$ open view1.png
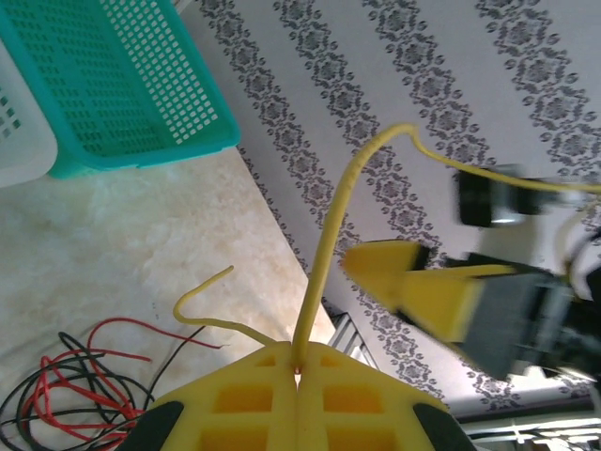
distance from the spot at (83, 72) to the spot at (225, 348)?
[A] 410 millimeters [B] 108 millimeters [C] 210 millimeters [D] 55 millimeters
A
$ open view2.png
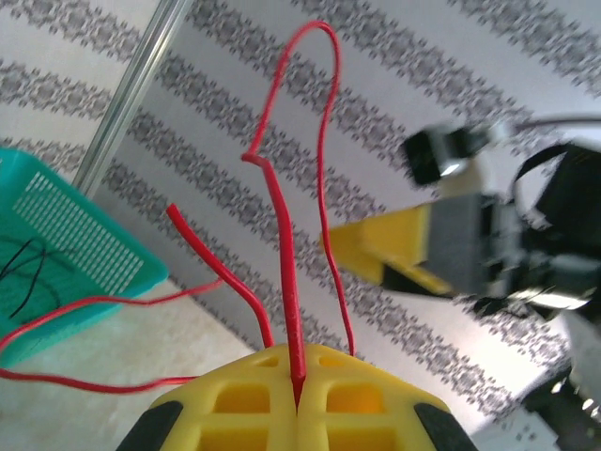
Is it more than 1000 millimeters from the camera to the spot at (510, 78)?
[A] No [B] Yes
A
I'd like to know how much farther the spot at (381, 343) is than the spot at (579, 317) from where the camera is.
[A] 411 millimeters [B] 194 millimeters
A
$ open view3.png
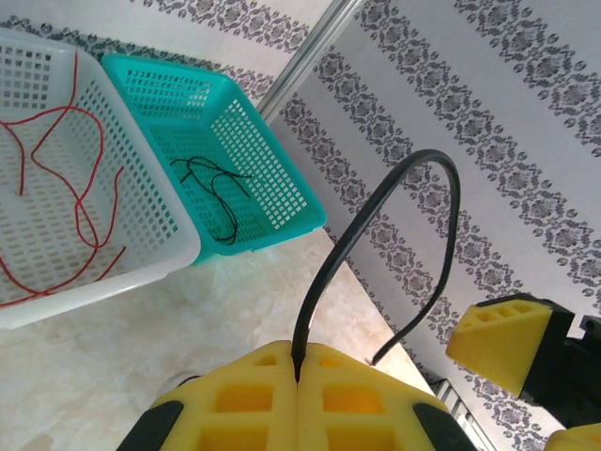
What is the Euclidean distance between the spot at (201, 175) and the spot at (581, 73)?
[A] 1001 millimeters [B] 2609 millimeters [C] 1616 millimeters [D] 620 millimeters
D
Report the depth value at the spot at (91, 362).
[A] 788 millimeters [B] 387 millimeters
B
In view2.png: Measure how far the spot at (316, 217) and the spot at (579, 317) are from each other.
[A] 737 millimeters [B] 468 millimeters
B
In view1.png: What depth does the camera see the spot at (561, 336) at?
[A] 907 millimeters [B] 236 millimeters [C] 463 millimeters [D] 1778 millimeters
B
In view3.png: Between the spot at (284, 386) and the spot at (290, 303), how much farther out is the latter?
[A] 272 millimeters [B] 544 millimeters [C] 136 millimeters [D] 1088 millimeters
B
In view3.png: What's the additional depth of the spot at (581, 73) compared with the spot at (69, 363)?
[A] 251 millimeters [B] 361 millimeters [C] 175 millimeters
C
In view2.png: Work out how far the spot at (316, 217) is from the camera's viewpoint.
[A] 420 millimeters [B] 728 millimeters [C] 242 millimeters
B
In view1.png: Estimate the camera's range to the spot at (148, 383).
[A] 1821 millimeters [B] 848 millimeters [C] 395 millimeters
C
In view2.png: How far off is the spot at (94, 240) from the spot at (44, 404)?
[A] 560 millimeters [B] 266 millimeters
B
